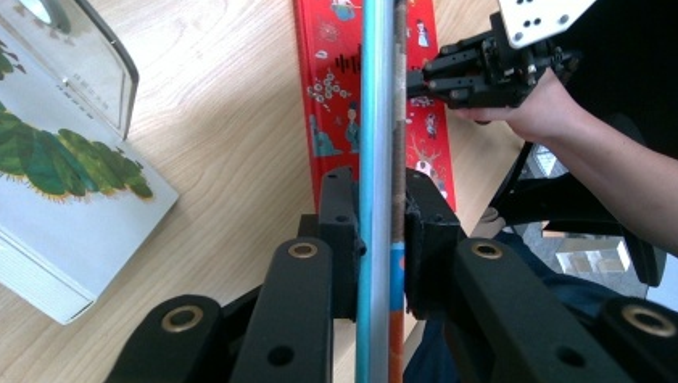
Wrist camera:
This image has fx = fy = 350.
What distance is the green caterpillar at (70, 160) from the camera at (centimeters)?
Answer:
It's 16.7 centimeters away.
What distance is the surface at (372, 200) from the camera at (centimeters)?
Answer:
It's 8.8 centimeters away.
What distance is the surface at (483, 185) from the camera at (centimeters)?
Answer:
It's 44.6 centimeters away.
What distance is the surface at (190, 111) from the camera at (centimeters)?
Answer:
It's 26.1 centimeters away.
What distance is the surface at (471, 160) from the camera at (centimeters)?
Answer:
It's 43.4 centimeters away.
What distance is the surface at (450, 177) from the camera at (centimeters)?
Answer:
It's 39.6 centimeters away.
